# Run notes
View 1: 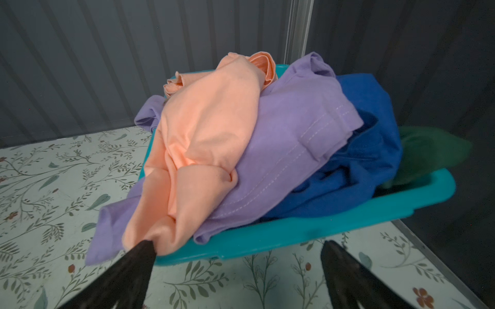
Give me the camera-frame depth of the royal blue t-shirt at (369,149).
14.1 centimeters

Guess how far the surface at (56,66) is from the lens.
34.8 centimeters

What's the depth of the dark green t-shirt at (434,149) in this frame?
15.0 centimeters

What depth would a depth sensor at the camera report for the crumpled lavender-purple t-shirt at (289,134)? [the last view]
12.9 centimeters

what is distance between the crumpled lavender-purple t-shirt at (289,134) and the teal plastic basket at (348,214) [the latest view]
6.6 centimeters

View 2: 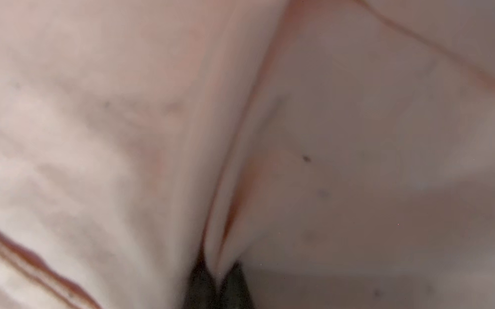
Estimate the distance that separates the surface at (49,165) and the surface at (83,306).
4.5 centimeters

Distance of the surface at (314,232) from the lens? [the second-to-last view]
11.4 centimeters

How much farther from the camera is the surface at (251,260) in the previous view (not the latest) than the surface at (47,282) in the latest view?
9.3 centimeters

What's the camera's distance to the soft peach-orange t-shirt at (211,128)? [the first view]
13.9 centimeters

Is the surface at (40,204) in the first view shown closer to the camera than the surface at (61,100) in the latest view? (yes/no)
no

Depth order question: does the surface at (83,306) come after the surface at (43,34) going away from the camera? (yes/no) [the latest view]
yes

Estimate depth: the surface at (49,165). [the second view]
9.1 centimeters

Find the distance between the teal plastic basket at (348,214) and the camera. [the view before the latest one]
12.0 centimeters

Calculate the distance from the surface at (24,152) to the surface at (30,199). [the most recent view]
1.4 centimeters

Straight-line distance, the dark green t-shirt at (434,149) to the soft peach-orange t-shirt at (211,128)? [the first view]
19.1 centimeters

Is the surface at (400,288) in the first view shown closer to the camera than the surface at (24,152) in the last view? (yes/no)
no

